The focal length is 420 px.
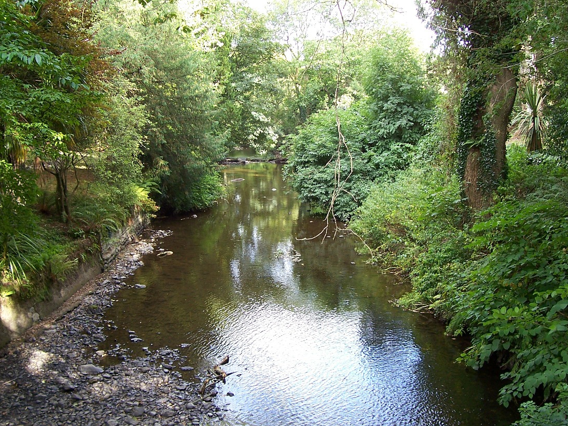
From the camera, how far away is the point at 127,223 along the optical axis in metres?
13.1

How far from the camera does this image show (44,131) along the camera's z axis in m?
5.93

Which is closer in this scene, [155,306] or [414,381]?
[414,381]

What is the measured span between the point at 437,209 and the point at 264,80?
835 inches

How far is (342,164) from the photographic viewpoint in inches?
652

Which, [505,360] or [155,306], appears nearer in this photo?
[505,360]

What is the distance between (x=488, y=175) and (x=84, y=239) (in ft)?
29.9

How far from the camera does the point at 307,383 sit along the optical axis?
20.5 feet

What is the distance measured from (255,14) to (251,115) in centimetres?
680

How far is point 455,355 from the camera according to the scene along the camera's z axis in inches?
276

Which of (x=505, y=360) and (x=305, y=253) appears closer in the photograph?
(x=505, y=360)

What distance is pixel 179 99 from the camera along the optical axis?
15.3 m

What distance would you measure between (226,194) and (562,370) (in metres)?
18.4

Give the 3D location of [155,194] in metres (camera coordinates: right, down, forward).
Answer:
(-5.28, -0.75, 16.93)

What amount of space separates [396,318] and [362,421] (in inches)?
130

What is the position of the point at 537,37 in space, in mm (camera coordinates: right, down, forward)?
(3609, -2507, 6121)

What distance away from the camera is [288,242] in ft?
47.2

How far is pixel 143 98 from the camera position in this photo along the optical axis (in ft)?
43.9

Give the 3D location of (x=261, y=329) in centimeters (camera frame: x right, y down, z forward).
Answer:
(-43, 222, 788)

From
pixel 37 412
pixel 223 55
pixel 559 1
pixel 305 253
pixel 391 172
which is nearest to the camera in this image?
pixel 37 412

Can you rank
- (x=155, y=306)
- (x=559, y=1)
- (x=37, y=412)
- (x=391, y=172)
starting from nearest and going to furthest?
(x=37, y=412), (x=559, y=1), (x=155, y=306), (x=391, y=172)

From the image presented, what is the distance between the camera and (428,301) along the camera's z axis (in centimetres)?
870

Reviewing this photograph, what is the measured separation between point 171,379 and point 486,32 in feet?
27.7
